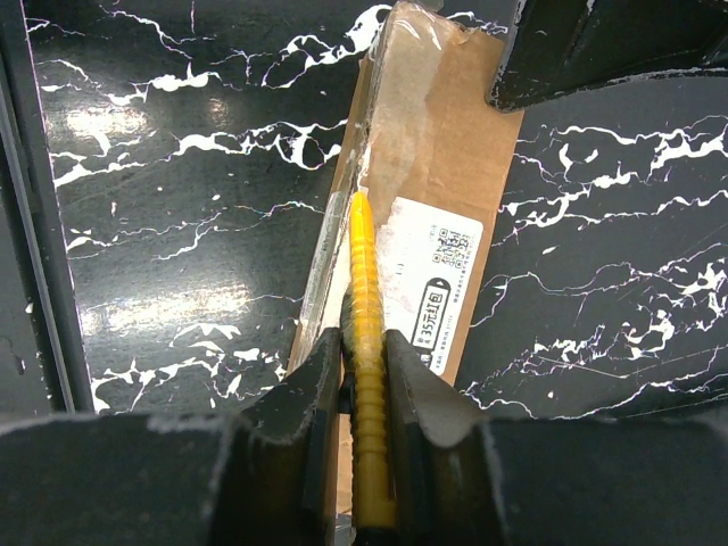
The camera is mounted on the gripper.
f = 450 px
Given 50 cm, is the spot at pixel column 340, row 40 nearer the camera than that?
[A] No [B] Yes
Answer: [B] Yes
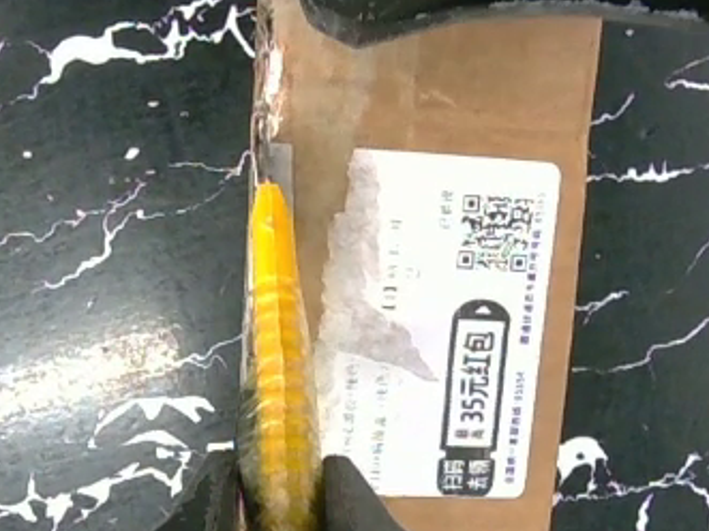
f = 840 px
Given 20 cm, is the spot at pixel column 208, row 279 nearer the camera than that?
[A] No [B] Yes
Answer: [A] No
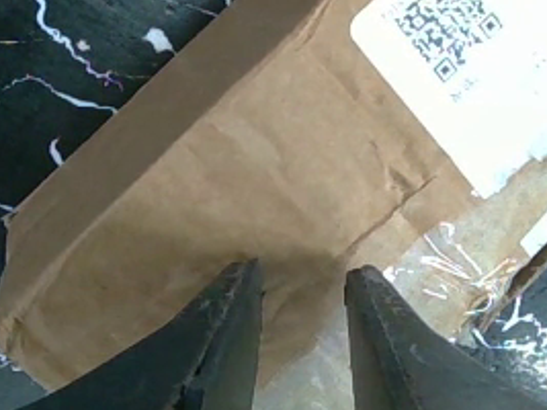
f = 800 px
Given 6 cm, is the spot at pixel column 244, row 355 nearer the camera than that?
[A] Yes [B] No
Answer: [B] No
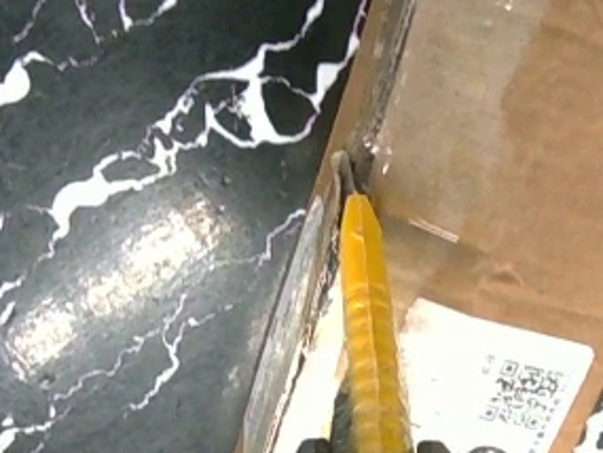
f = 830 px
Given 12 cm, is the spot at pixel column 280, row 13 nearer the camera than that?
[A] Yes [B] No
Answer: [B] No
